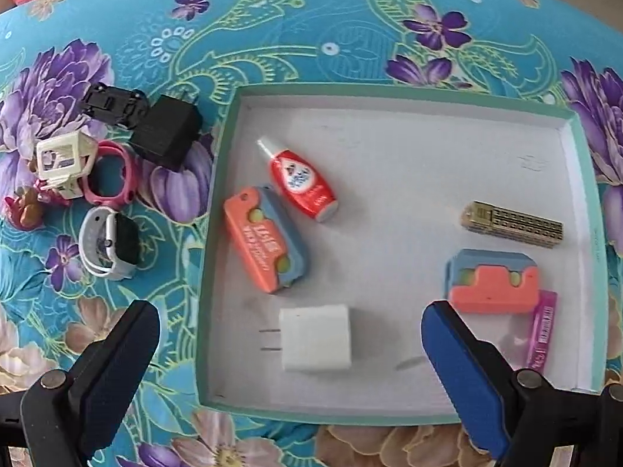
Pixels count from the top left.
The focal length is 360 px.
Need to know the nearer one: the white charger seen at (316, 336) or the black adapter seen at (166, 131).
Going with the white charger.
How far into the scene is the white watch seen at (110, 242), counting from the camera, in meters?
Depth: 0.234 m.
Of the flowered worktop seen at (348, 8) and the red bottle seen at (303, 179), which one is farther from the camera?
Probably the flowered worktop.
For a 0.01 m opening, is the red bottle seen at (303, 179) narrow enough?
no
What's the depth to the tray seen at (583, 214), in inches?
Somewhere near 8.7 in.
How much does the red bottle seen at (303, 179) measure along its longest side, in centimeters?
My estimate is 7.6 cm.
